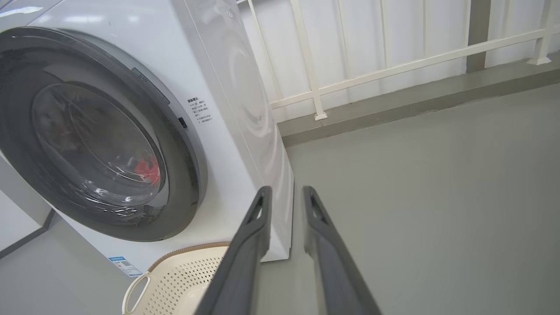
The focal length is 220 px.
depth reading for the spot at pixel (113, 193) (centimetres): 51.6
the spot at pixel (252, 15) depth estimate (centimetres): 95.3
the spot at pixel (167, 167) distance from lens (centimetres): 37.9
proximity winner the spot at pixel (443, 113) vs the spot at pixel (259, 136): spot at pixel (259, 136)
